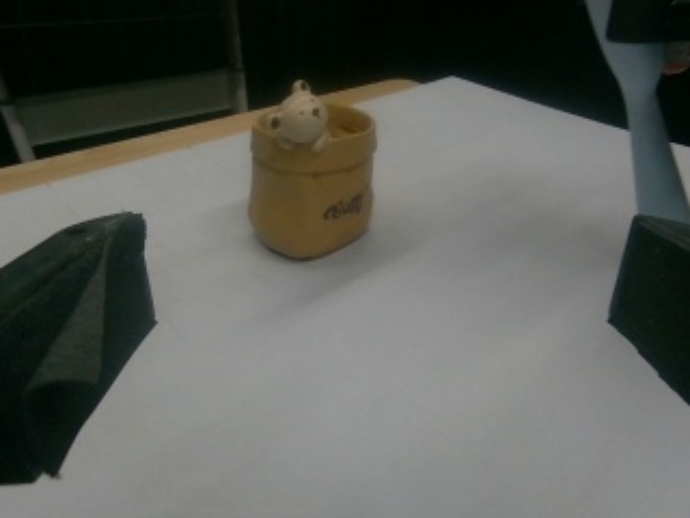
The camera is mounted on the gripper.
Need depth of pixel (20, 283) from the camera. Its depth is about 6.3 cm.
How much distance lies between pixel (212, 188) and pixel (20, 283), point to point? My estimate is 32.7 cm.
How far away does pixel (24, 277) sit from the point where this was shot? Looks like 6.4 cm.
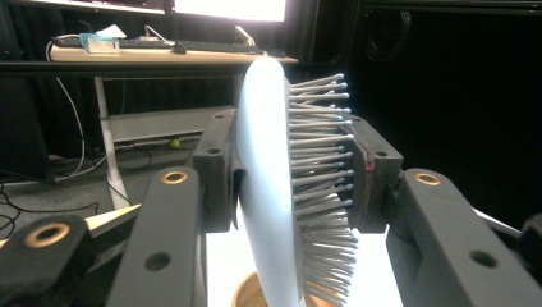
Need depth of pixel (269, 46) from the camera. Its depth is about 177.3 cm.
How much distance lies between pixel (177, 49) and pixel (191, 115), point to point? My estimate is 52.9 cm.
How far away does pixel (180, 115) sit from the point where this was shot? Looks like 163.1 cm.
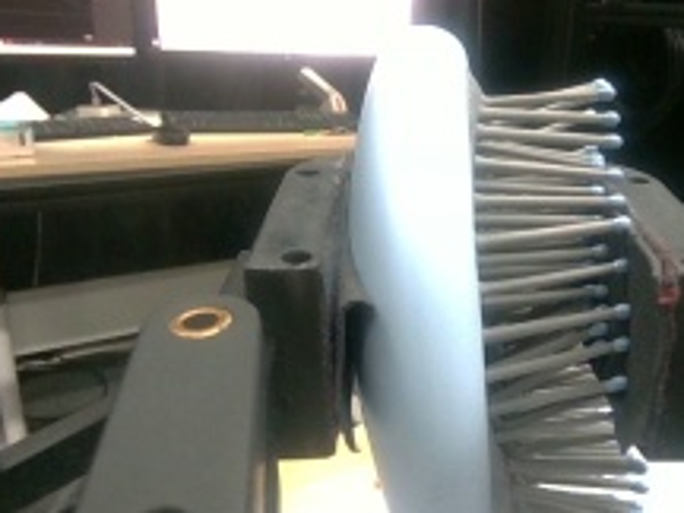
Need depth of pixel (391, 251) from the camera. Its depth is about 8.7 cm.
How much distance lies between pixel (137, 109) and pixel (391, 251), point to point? My estimate is 164.9 cm.
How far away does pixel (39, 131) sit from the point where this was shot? Looks like 128.1 cm.
